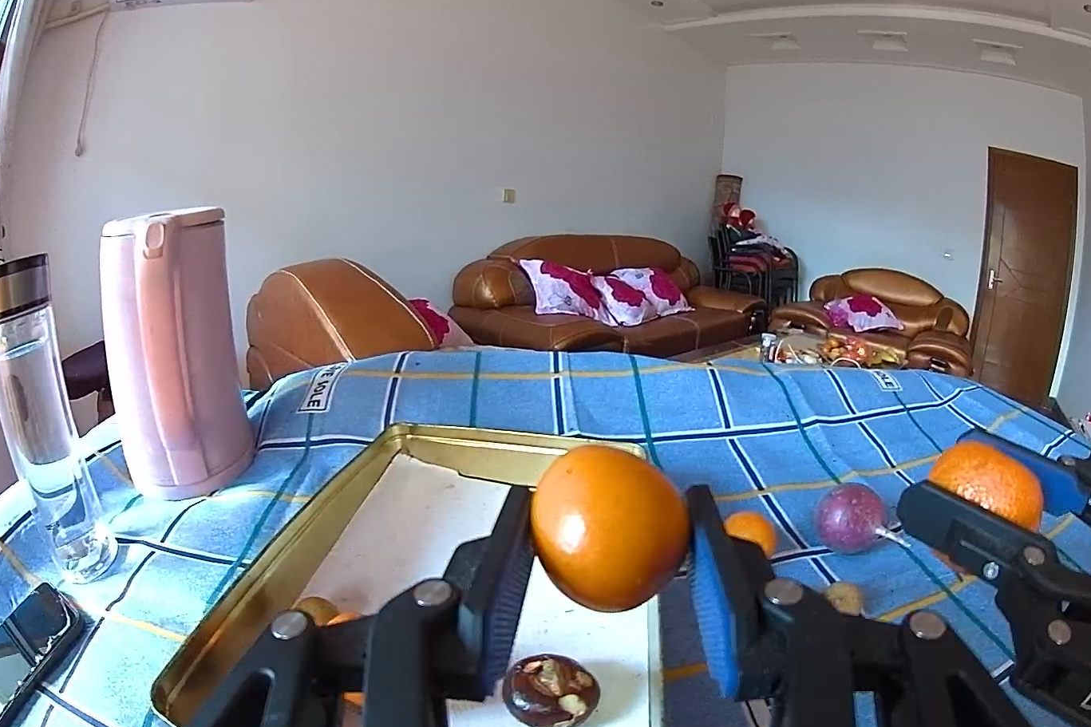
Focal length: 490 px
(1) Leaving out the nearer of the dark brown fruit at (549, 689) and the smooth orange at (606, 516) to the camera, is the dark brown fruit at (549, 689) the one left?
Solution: Yes.
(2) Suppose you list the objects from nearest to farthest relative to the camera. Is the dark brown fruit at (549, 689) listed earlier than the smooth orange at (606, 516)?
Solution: No.
